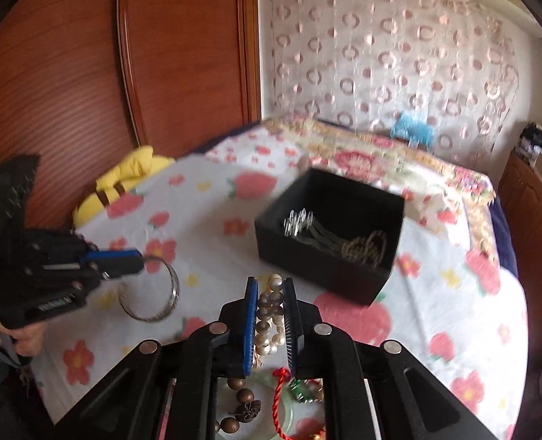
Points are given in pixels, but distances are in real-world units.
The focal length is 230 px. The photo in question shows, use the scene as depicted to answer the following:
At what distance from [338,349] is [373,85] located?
6.802 ft

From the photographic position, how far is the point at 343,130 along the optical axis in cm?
128.0

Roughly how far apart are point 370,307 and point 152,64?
1.024m

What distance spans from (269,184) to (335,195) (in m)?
0.117

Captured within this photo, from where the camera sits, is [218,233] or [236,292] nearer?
[236,292]

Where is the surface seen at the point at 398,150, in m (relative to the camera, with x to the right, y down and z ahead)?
(0.723, -0.401, 1.095)

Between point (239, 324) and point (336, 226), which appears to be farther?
point (336, 226)

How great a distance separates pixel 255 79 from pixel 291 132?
4.004 feet

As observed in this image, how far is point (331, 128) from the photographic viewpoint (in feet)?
4.227

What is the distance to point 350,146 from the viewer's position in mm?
1138

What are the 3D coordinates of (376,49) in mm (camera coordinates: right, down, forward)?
(858, -1404, 1308)

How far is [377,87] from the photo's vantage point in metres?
1.527

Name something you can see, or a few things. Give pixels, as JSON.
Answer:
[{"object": "dark wooden bead bracelet", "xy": [244, 405]}, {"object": "wooden wardrobe", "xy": [69, 74]}, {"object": "pearl necklace", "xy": [269, 326]}]

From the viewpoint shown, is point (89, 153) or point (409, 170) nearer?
point (89, 153)

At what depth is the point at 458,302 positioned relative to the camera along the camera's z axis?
0.591 feet

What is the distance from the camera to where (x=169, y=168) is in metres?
0.425

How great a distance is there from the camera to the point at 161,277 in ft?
0.745

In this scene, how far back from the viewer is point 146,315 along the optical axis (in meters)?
0.191
